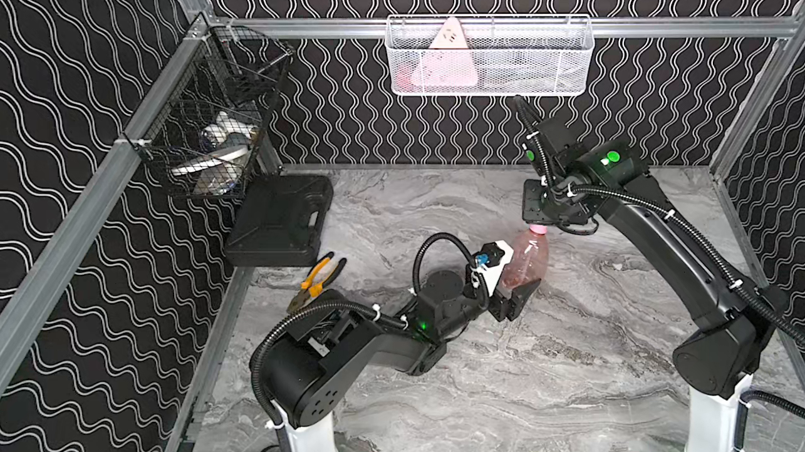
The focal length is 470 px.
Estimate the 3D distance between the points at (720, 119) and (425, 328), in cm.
90.3
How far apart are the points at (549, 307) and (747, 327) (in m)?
0.529
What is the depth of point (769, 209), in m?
1.057
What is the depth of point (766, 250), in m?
1.079
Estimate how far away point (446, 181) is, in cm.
120.3
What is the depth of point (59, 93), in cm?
61.7
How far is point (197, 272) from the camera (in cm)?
93.0
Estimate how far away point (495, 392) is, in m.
0.870
